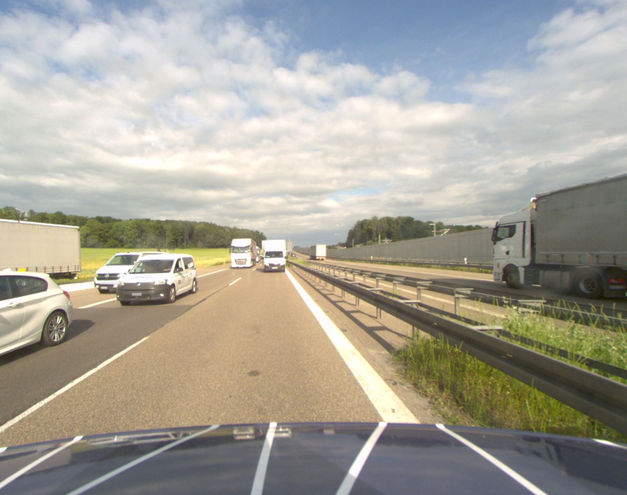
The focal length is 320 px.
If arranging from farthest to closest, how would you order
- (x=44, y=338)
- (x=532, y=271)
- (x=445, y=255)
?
(x=445, y=255), (x=532, y=271), (x=44, y=338)

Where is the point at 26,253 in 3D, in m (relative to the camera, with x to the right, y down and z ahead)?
(-16.96, 0.32, 17.09)

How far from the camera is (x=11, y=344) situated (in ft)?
14.3

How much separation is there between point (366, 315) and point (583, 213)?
985 cm

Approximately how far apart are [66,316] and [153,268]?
682 cm

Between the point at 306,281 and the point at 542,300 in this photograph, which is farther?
the point at 306,281

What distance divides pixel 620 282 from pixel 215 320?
41.0 feet

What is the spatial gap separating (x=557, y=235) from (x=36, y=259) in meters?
26.3

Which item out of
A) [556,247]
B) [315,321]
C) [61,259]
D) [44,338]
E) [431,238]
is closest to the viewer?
[44,338]

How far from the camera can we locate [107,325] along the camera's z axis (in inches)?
302

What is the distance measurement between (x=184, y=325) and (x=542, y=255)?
14146 millimetres

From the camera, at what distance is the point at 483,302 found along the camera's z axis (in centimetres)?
754

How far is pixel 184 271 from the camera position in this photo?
1226 cm

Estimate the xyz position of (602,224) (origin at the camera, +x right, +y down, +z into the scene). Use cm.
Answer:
(932, -72, 1201)

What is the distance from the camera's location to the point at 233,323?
793cm

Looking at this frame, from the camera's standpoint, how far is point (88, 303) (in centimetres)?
1160

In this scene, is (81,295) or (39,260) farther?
(39,260)

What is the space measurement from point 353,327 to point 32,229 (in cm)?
2068

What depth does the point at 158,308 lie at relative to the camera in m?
10.3

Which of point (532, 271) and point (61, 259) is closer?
point (532, 271)

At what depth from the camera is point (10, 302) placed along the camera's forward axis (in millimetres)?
4565

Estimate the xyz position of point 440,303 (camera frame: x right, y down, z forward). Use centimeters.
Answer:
(409, 189, 1136)

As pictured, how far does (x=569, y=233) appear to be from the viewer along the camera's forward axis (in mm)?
13379
